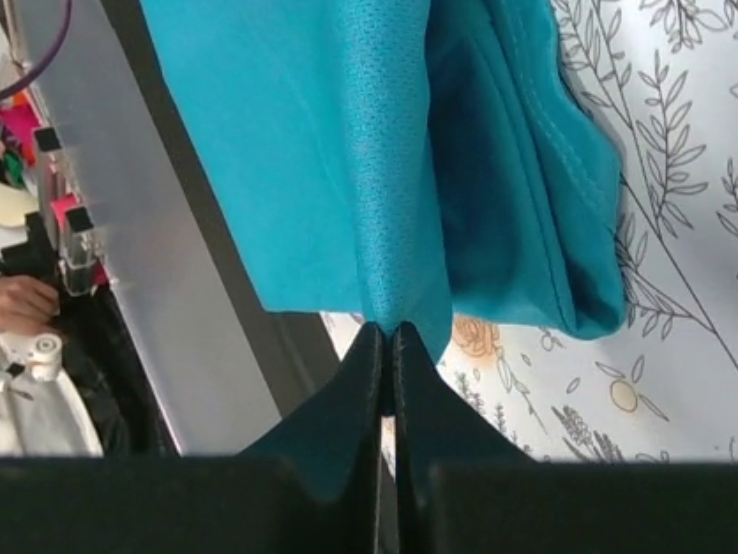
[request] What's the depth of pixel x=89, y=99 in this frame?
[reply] 62.5 centimeters
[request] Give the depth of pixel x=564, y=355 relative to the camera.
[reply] 20.4 centimeters
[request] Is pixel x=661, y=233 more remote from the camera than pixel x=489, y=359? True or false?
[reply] false
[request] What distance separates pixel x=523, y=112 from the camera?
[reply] 17.7 centimeters
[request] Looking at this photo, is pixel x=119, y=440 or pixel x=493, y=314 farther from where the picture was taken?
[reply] pixel x=119, y=440
